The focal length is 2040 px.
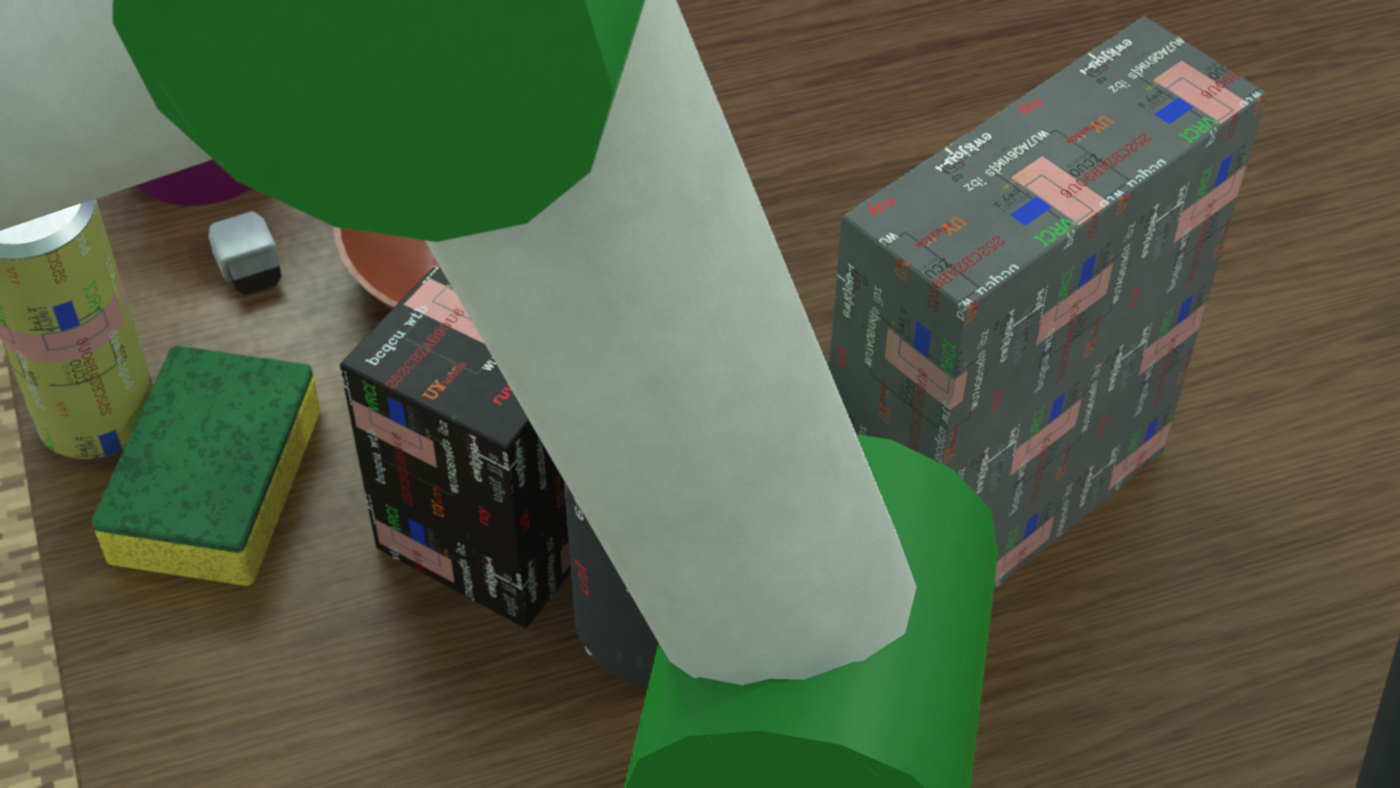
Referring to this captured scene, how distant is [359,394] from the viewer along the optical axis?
775 millimetres

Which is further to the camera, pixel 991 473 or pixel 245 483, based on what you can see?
pixel 245 483

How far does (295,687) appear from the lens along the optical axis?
816 mm

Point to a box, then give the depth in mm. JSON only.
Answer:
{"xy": [454, 458], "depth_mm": 768}

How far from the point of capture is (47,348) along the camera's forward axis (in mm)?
828

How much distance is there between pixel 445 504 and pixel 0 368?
4.903 ft

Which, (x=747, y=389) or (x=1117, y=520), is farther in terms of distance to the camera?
(x=1117, y=520)

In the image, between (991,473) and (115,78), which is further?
(991,473)

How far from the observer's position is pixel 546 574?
828 mm

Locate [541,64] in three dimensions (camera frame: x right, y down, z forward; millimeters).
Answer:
(-29, -59, 367)

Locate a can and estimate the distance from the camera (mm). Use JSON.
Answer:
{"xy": [71, 333], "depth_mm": 825}

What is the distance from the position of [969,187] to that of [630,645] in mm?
225

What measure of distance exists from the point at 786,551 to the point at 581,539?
0.856ft

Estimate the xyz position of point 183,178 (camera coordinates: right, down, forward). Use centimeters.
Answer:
(-24.7, -10.3, 97.5)

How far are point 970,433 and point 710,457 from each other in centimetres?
26.9

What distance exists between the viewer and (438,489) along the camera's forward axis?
0.79 meters

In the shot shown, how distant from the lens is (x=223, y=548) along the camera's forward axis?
0.83m

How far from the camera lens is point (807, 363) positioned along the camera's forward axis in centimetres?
49.2

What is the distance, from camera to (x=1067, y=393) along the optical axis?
30.41 inches
